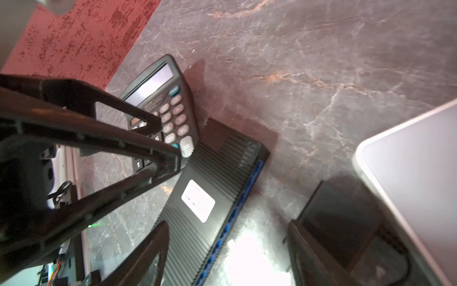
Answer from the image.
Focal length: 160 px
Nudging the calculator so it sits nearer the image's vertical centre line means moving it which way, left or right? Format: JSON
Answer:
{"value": "right"}
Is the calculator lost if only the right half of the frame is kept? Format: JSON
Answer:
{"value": "yes"}
